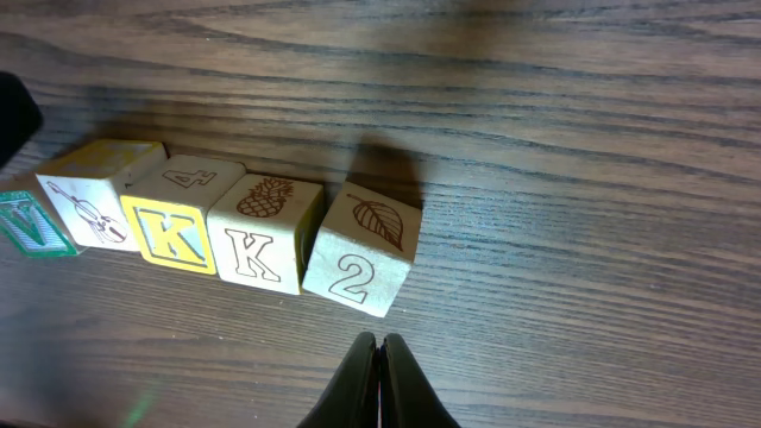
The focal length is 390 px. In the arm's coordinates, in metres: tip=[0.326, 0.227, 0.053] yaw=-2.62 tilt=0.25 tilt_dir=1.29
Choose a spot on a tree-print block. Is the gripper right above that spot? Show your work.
Tree-print block: at (365, 244)
Spot straight below the gripper: (394, 273)
Offset right in the picture: about -0.008 m
Offset up in the picture: about 0.009 m
Picture right, in the arm's axes = (cos(yaw), sin(yaw)) = (cos(-2.62), sin(-2.62)) = (-0.867, -0.498)
Picture up, in the arm's axes = (-sin(yaw), cos(yaw)) = (0.498, -0.867)
Move = offset right * picture right + offset up * picture up = -0.008 * (-0.867, -0.498) + 0.009 * (0.498, -0.867) = (0.011, -0.004) m
New position = tip + move = (0.326, 0.227) + (0.011, -0.004) = (0.337, 0.223) m
Distance to move = sqrt(0.011^2 + (-0.004)^2) = 0.012 m
Lined up (within 0.02 m)? 0.012 < 0.02, so yes
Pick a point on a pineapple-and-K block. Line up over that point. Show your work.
Pineapple-and-K block: at (265, 215)
Spot straight below the gripper: (394, 273)
Offset right in the picture: about -0.042 m
Offset up in the picture: about 0.013 m
Picture right, in the arm's axes = (cos(yaw), sin(yaw)) = (cos(-2.62), sin(-2.62)) = (-0.867, -0.498)
Picture up, in the arm's axes = (-sin(yaw), cos(yaw)) = (0.498, -0.867)
Move = offset right * picture right + offset up * picture up = -0.042 * (-0.867, -0.498) + 0.013 * (0.498, -0.867) = (0.043, 0.010) m
New position = tip + move = (0.326, 0.227) + (0.043, 0.010) = (0.369, 0.237) m
Distance to move = sqrt(0.043^2 + 0.010^2) = 0.044 m
Lined up before moving (within 0.02 m)? 0.044 >= 0.02, so no
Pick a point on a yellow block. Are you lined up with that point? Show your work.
Yellow block: at (168, 225)
Spot straight below the gripper: (394, 273)
Offset right in the picture: about -0.075 m
Offset up in the picture: about 0.008 m
Picture right, in the arm's axes = (cos(yaw), sin(yaw)) = (cos(-2.62), sin(-2.62)) = (-0.867, -0.498)
Picture up, in the arm's axes = (-sin(yaw), cos(yaw)) = (0.498, -0.867)
Move = offset right * picture right + offset up * picture up = -0.075 * (-0.867, -0.498) + 0.008 * (0.498, -0.867) = (0.069, 0.030) m
New position = tip + move = (0.326, 0.227) + (0.069, 0.030) = (0.395, 0.257) m
Distance to move = sqrt(0.069^2 + 0.030^2) = 0.075 m
Lined up (within 0.02 m)? 0.075 >= 0.02, so no
